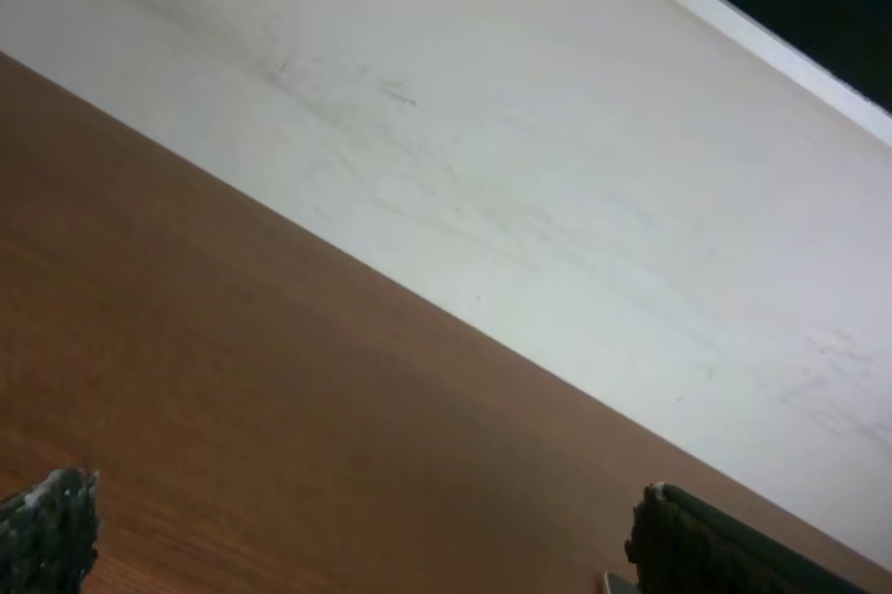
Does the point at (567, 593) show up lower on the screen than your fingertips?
yes
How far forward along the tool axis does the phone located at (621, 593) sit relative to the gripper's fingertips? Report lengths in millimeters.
about 205 mm
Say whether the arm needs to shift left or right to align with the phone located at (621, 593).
right
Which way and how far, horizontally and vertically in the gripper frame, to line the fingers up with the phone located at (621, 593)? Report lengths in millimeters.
right 174 mm, down 288 mm
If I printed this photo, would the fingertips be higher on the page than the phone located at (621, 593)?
yes
